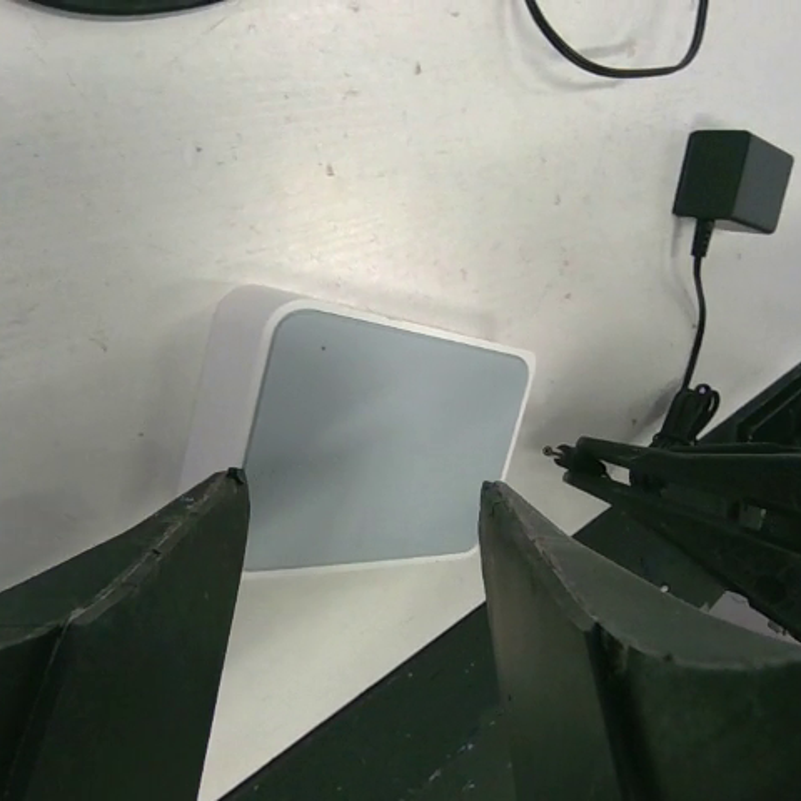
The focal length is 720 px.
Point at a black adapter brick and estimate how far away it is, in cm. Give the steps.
Location: (735, 174)
Edge pixels: (722, 228), (745, 130)
Apparent size = sqrt((745 - 722)^2 + (228 - 130)^2) = 101 px
Physical size ≈ 3.8 cm
Depth = focal length * physical size / apparent size = 720 * 3.8 / 101 = 27.1 cm
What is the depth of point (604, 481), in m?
0.250
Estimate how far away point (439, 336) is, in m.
0.195
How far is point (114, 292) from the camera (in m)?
0.157
